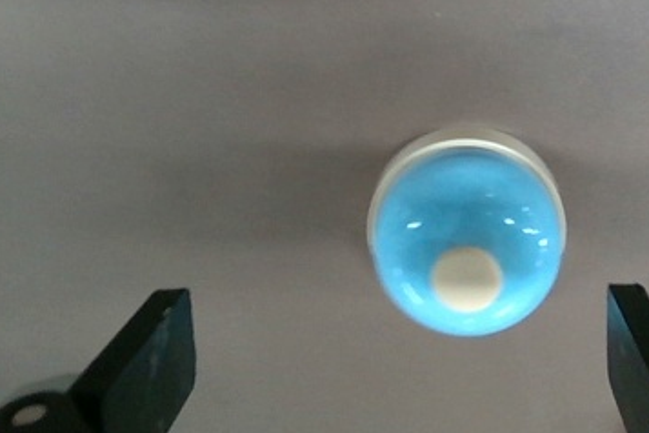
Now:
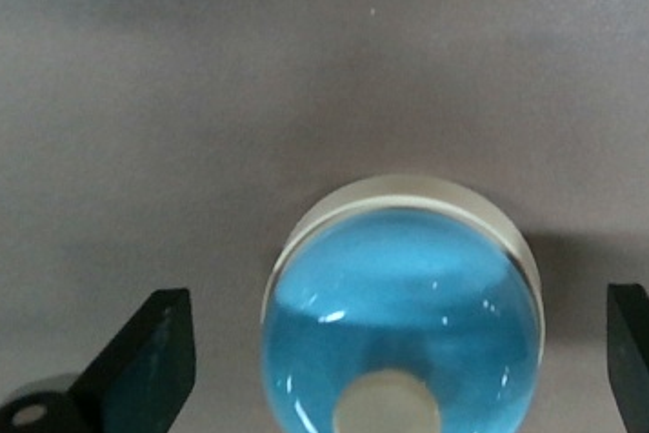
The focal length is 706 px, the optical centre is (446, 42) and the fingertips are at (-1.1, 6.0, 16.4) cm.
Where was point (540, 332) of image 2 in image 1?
[560, 226]
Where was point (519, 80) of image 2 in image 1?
[540, 57]
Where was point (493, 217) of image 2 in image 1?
[525, 152]
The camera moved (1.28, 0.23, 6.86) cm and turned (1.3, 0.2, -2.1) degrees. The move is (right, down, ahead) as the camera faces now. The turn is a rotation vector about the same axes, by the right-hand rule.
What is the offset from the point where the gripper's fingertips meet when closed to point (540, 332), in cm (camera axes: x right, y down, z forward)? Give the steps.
Same point in image 1: (560, 226)
Lens distortion: small
With the camera's turn undone = (560, 226) rotated by (-1.3, -0.2, 2.1) degrees = (551, 247)
Shift in y = 247 - 332 = -85 px
Pixels from centre = 247 - 42 = 205 px
Depth = (focal length * move down - pixels from centre * move ahead) / shift = (706 * 0.23 - 205 * 6.86) / (-85) = (162.38 - 1406.3) / (-85) = -1243.92 / (-85) = 14.6 cm
Right of the camera = (x - centre x) * depth / focal length = (540 - 446) * 14.6 / 706 = 1.9 cm
Down from the camera = (y - centre y) * depth / focal length = (332 - 42) * 14.6 / 706 = 6.0 cm
Offset = (right, down, depth) - fingertips = (1.9, 6.0, 14.6) - (-1.1, 6.0, 16.4) = (3.0, 0.0, -1.8) cm
Between the fingers? maybe
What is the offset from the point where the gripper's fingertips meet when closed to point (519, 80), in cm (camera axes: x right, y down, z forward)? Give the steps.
Same point in image 1: (540, 57)
Lens distortion: small
With the camera's turn undone = (540, 57) rotated by (-1.3, -0.2, 2.1) degrees = (537, 76)
Shift in x = 537 - 519 = 18 px
Pixels from centre = 537 - 446 = 91 px
Depth = (focal length * move right - pixels from centre * move ahead) / shift = (706 * 1.28 - 91 * 6.86) / 18 = (903.68 - 624.26) / 18 = 279.42 / 18 = 15.5 cm
Right of the camera = (x - centre x) * depth / focal length = (519 - 446) * 15.5 / 706 = 1.6 cm
Down from the camera = (y - centre y) * depth / focal length = (80 - 42) * 15.5 / 706 = 0.8 cm
Offset = (right, down, depth) - fingertips = (1.6, 0.8, 15.5) - (-1.1, 6.0, 16.4) = (2.7, -5.2, -0.9) cm
Between the fingers? no
